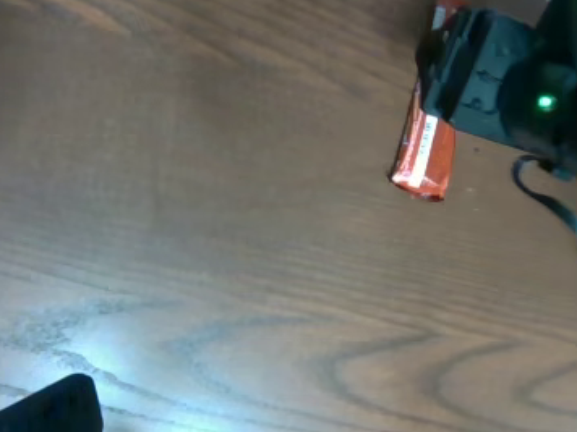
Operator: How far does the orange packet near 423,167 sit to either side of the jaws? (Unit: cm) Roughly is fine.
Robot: 6 centimetres to the right
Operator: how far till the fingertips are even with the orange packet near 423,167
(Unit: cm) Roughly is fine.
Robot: 34 centimetres
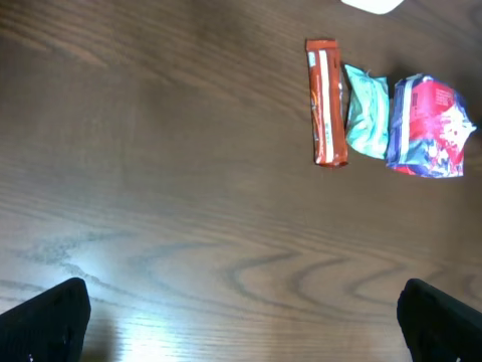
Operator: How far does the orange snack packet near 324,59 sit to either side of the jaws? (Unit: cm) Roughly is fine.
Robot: 11 centimetres to the right
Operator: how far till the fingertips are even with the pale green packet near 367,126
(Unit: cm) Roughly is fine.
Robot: 37 centimetres
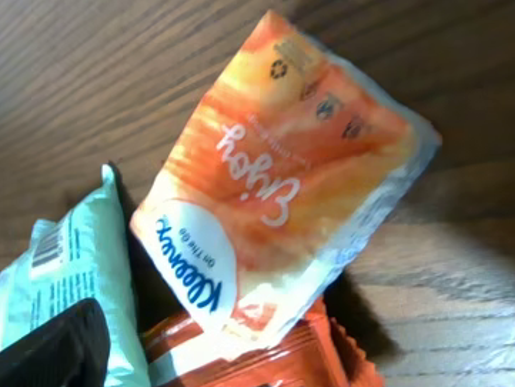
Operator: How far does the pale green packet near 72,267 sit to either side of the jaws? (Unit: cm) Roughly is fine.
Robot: 8 centimetres to the left
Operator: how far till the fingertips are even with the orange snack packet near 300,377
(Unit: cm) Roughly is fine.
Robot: 2 centimetres
